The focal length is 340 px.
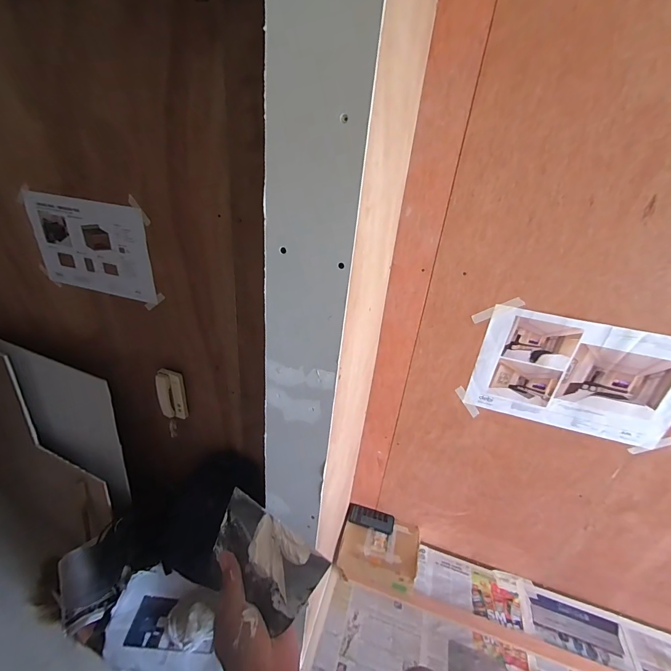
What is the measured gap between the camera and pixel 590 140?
26.69 inches

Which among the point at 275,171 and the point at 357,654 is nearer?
the point at 275,171

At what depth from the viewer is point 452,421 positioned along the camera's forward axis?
1047mm

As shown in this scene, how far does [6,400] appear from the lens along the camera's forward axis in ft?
4.802

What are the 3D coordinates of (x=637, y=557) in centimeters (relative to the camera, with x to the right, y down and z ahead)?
(93.5, 68.7, 106.8)

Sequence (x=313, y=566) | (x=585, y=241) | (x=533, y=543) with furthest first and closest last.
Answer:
(x=533, y=543), (x=585, y=241), (x=313, y=566)

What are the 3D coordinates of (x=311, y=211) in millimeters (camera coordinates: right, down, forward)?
(-27, -140, 390)

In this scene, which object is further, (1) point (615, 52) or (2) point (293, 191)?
(1) point (615, 52)

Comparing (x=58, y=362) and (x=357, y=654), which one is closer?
(x=357, y=654)

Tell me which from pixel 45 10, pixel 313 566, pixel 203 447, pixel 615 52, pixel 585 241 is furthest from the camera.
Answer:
pixel 203 447

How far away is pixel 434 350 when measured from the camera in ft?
3.169

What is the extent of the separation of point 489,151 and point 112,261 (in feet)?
3.885

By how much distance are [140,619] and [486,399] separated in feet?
4.638

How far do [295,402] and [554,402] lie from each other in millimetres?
769

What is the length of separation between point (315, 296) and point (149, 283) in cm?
95.8

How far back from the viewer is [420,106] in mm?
728

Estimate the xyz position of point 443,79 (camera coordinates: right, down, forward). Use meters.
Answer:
(0.219, -0.519, 0.698)

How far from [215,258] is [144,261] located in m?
0.280

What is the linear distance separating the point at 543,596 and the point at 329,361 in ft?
4.329

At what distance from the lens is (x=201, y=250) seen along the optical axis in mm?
1037

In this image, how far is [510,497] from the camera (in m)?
1.111

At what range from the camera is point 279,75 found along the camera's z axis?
1.102 feet

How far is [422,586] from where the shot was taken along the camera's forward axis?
3.834 feet
